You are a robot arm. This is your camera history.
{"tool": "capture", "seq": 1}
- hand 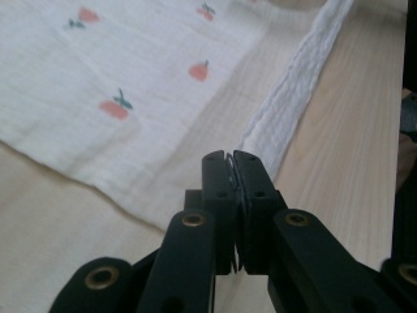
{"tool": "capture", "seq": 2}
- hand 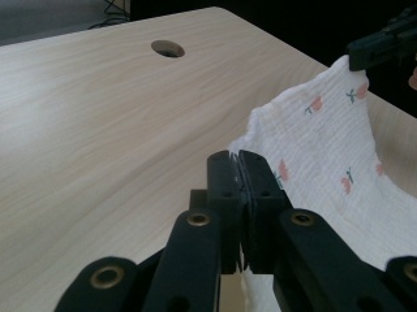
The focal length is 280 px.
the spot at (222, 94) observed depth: 37.0cm.
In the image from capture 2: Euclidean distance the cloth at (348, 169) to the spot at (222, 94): 17.7cm.
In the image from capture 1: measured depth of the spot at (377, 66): 29.1cm.
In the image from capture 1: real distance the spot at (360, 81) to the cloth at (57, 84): 25.6cm.
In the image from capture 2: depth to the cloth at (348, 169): 29.1cm.
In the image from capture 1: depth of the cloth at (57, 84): 17.8cm.
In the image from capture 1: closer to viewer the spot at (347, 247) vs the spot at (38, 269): The spot at (38, 269).
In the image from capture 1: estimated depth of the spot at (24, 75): 17.6cm.
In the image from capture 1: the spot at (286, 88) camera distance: 23.0cm.
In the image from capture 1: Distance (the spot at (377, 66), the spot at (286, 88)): 13.1cm.
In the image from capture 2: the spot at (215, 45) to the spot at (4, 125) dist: 32.6cm.
